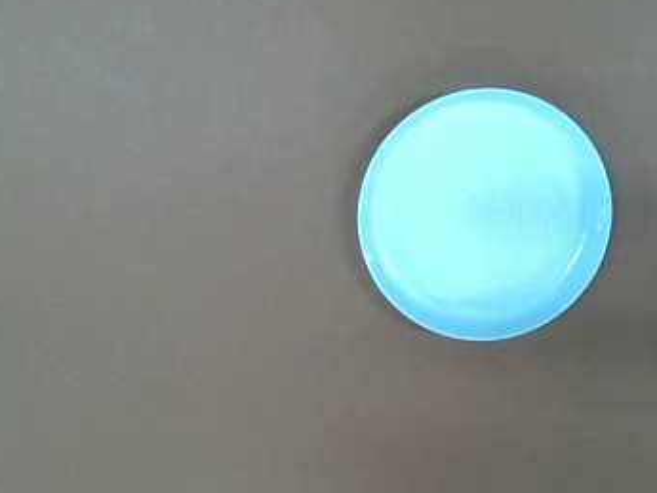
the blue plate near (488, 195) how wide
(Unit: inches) 7.3
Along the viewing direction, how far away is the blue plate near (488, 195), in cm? 55.3
